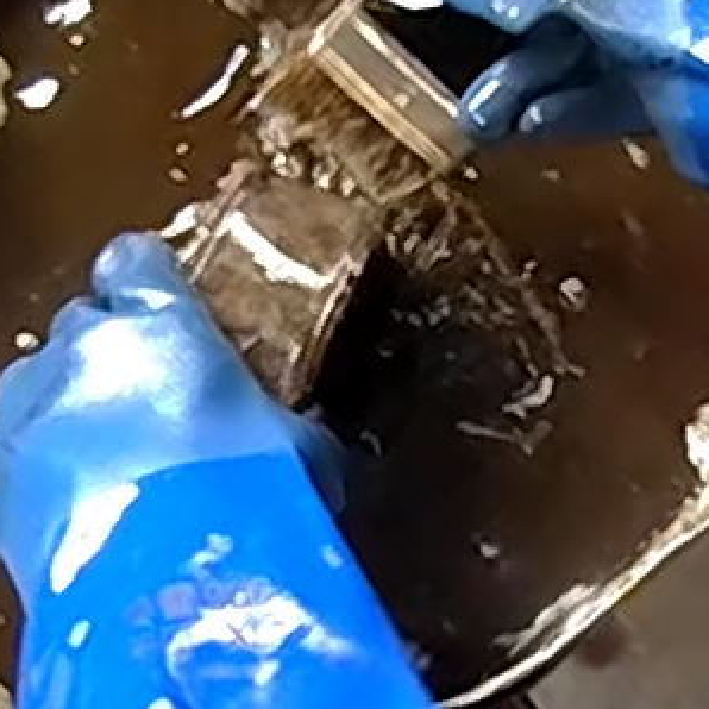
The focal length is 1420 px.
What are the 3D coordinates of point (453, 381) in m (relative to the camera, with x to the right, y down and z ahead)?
(0.039, 0.011, 0.566)

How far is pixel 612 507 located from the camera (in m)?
0.563

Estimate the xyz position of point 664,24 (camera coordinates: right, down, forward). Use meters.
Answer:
(0.091, -0.096, 0.409)

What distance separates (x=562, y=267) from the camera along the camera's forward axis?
58.2cm

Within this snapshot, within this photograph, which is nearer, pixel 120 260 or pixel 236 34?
pixel 120 260

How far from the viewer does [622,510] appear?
1.847ft

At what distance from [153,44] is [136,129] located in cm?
4.0

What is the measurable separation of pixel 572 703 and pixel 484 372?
34.1 centimetres

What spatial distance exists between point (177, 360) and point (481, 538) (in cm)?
17.4

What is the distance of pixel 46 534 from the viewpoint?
16.57 inches

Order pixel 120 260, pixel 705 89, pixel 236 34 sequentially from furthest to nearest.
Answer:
pixel 236 34 → pixel 120 260 → pixel 705 89

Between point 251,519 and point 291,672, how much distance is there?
53 mm

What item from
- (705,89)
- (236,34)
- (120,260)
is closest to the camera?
(705,89)

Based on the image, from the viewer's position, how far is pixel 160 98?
0.595 metres

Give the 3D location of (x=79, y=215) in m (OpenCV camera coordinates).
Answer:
(-0.113, -0.057, 0.582)

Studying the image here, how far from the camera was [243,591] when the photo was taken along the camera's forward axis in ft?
1.283

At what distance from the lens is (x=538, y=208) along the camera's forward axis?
584 millimetres

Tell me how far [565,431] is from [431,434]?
0.176 ft

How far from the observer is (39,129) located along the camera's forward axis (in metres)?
0.592

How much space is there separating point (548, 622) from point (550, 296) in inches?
5.08

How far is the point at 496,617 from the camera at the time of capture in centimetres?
54.6
